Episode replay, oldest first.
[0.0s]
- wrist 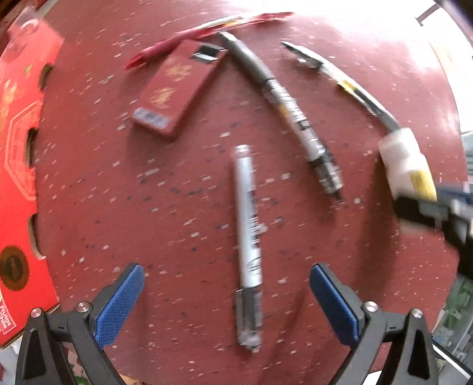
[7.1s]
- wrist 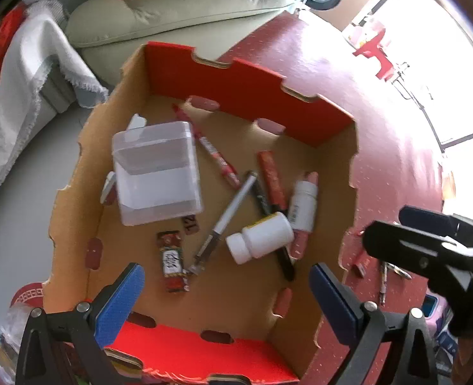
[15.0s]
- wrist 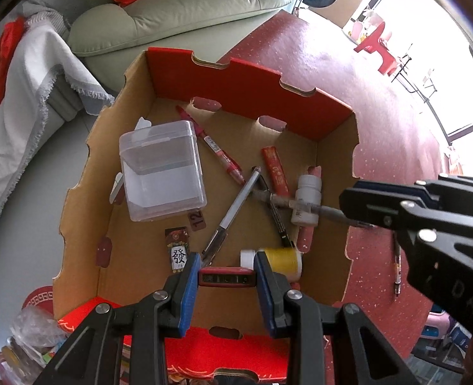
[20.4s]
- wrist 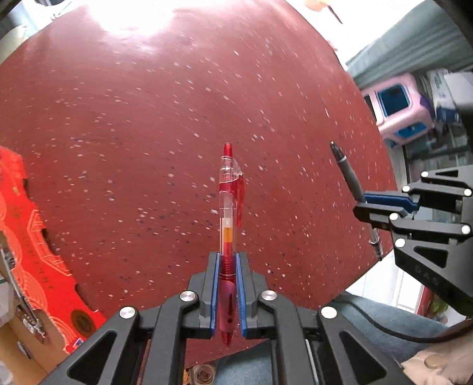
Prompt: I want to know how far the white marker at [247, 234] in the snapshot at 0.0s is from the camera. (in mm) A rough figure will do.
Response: 127 mm

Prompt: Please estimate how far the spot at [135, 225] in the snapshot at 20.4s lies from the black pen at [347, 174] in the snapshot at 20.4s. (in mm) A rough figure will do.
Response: 187 mm

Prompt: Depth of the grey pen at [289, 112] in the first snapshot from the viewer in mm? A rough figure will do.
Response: 129 mm

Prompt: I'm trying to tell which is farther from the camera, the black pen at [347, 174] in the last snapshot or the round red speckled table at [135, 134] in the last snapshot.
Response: the round red speckled table

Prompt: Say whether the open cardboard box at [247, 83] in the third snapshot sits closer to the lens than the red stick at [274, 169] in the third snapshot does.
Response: yes

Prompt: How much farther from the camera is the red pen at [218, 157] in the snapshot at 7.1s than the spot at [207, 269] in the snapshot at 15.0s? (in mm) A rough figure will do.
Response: 108 mm

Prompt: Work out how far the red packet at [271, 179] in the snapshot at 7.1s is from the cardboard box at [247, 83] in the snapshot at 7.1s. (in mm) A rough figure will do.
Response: 109 mm

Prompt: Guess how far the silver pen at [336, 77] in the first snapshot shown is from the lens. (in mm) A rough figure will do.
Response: 138 mm

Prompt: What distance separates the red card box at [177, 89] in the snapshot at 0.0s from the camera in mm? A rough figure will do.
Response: 125 mm

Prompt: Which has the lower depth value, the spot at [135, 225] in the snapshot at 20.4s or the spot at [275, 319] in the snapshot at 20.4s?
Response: the spot at [275, 319] in the snapshot at 20.4s

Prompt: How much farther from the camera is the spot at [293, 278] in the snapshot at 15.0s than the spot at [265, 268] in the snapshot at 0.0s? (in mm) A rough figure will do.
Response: 58 mm

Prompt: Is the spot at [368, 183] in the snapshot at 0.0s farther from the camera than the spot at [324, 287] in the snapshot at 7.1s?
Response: yes

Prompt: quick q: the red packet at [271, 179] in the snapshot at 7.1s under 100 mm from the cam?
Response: no

